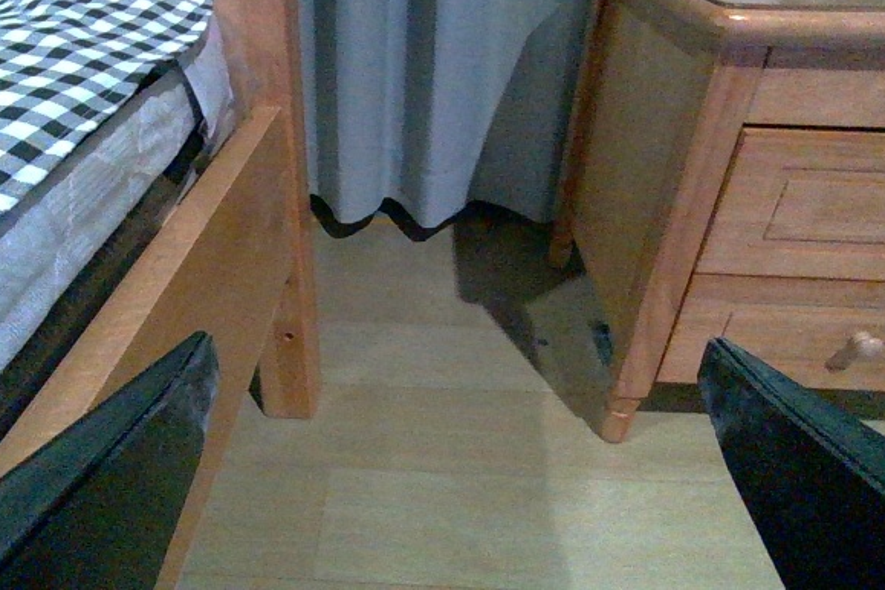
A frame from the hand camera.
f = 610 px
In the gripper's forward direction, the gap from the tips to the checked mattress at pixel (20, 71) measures 0.207 m.
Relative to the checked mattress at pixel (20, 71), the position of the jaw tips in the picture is lower.
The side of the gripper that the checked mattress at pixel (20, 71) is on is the left.
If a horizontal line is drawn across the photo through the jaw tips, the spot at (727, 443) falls below it.
